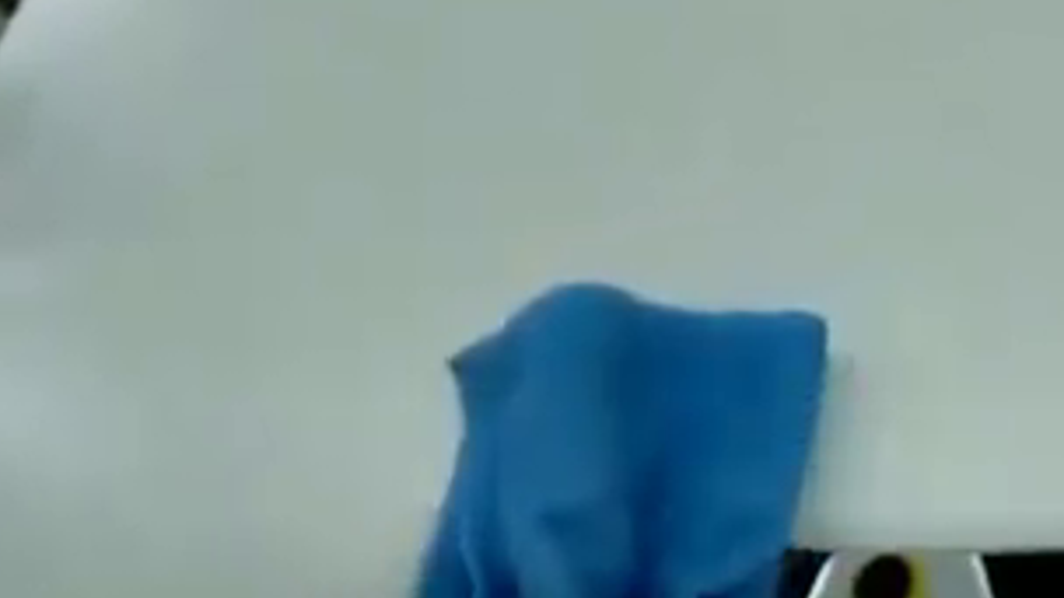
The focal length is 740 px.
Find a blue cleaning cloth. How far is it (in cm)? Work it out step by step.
Pixel: (638, 435)
Edge pixels: (458, 466), (791, 511)
Span in the image = √((791 − 458)² + (511 − 466)²) = 336 px
Real span ≈ 5.7 cm
Distance = focal length × real span ÷ span in the image = 740 × 5.7 ÷ 336 = 12.6 cm
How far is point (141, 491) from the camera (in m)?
0.213
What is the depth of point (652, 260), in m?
0.163
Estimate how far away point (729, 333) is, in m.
0.126
